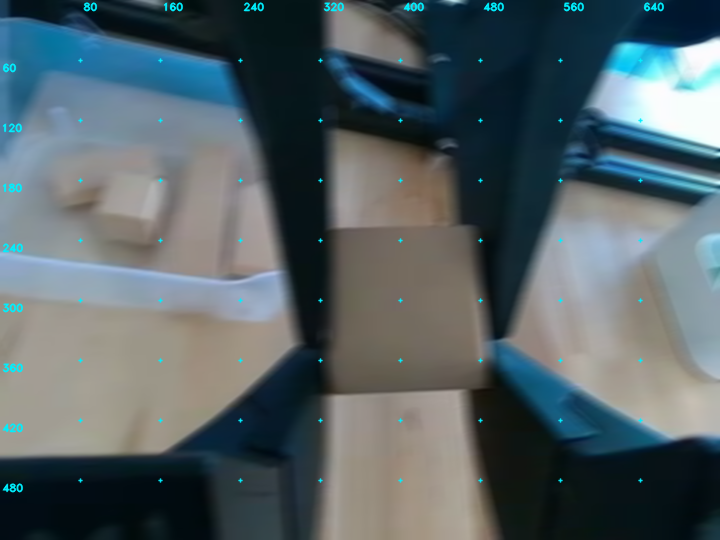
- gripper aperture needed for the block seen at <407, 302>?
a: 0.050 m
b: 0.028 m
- b
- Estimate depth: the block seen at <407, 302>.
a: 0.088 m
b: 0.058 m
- a
